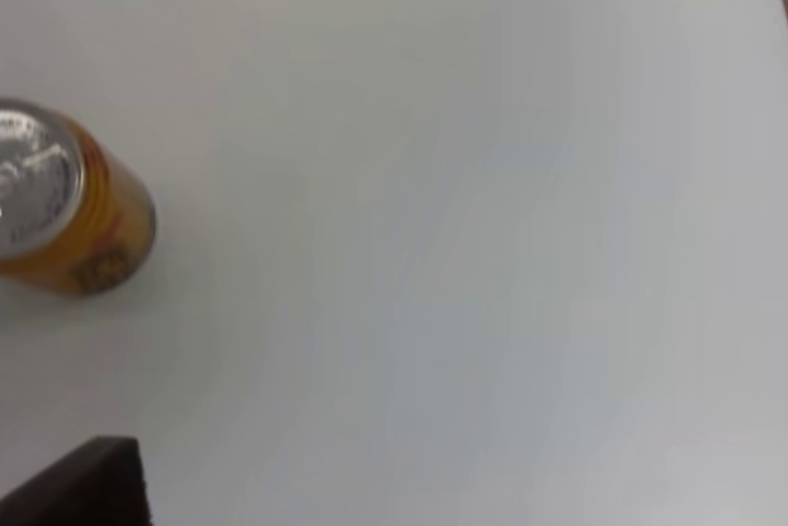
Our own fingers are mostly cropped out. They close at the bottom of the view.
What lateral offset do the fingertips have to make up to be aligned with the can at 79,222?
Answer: Maybe 14.9 cm left.
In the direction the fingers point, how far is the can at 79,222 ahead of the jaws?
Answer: Something like 21.7 cm.
